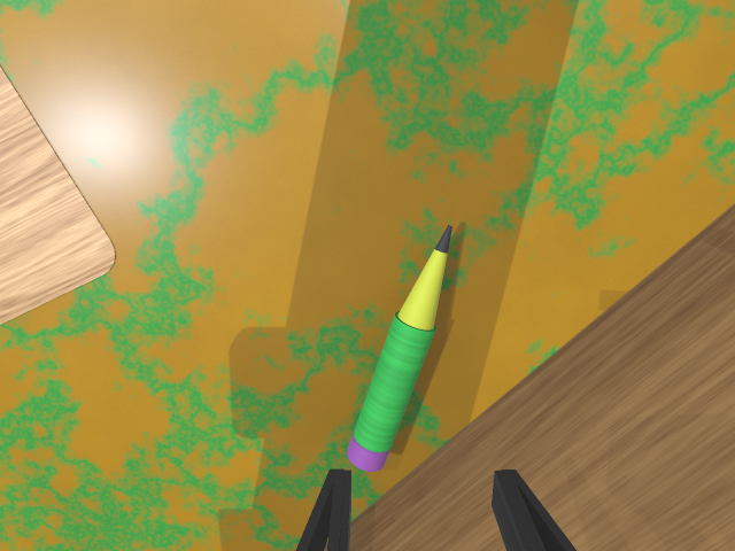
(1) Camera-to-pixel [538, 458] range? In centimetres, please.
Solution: 41.2 cm
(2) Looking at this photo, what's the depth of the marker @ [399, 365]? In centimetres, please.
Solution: 20.3 cm
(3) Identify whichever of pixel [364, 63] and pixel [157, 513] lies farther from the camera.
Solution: pixel [157, 513]
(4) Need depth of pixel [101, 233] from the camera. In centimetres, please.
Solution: 20.6 cm
